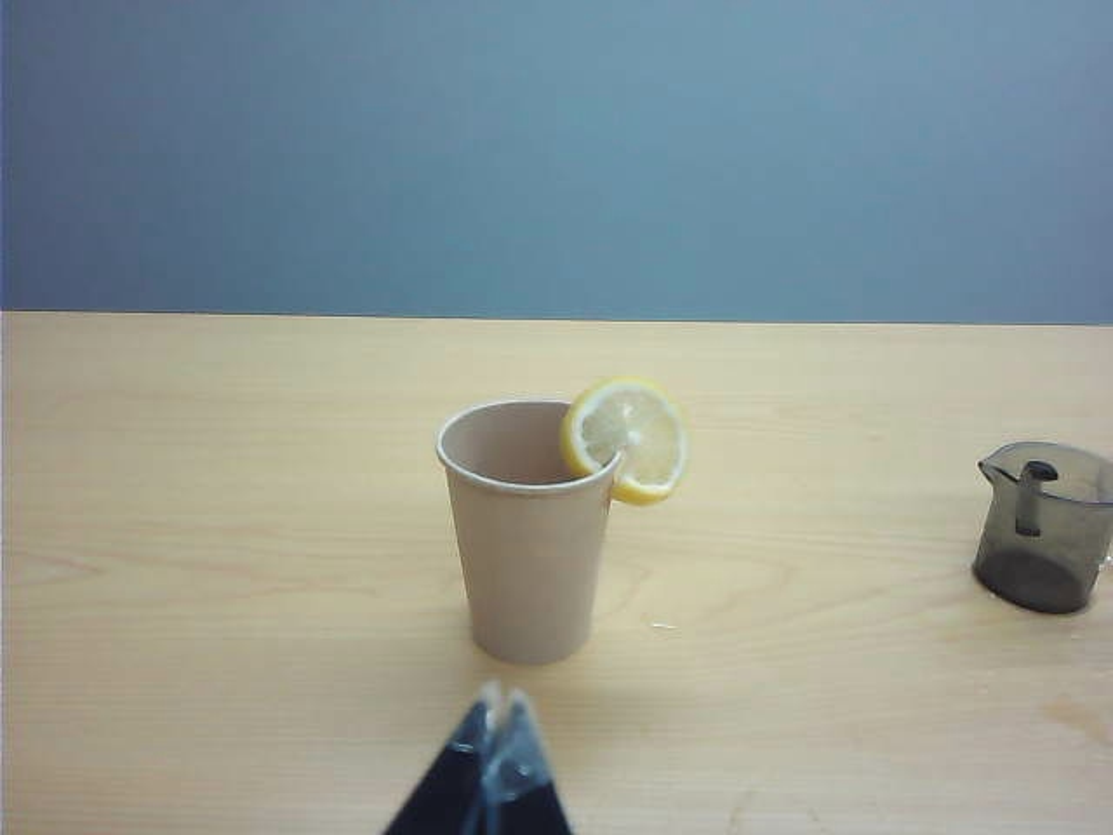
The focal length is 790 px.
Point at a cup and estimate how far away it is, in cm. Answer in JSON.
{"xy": [531, 521], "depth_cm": 29.0}
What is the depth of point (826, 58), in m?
0.640
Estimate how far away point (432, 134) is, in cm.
66.6
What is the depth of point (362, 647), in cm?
34.0
